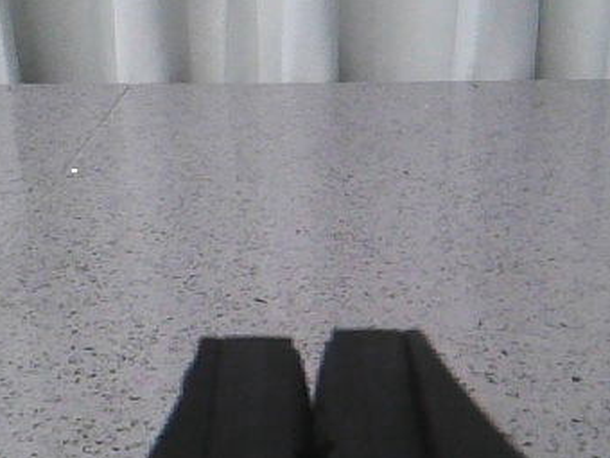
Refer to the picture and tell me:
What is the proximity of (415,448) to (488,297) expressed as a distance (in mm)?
298

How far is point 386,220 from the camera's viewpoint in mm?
451

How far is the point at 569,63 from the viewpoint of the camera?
729 mm

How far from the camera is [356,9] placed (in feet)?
2.348

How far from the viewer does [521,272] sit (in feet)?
1.308

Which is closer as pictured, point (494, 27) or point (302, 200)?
point (302, 200)

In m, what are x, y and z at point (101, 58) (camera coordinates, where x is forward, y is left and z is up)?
(0.730, 0.171, 0.143)

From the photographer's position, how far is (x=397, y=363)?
4.02 inches

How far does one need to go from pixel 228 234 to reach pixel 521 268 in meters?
0.139

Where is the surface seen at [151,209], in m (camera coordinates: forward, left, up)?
(0.467, 0.081, 0.011)

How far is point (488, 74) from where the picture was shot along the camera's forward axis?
2.356 ft

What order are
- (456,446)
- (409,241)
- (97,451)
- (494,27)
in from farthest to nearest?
(494,27) → (409,241) → (97,451) → (456,446)

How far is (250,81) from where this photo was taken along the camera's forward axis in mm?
731

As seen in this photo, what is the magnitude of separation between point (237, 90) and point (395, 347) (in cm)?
61.0

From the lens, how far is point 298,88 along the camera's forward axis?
705 millimetres

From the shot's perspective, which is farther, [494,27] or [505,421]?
[494,27]

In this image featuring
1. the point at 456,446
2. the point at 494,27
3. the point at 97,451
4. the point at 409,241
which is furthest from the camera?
the point at 494,27

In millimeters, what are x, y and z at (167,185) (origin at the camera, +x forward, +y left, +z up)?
(497, 78, 24)

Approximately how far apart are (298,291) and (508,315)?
0.087 m

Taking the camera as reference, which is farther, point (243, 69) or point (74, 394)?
point (243, 69)

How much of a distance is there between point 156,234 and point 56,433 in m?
0.158

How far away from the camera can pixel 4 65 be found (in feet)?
2.323

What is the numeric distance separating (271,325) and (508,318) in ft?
0.312
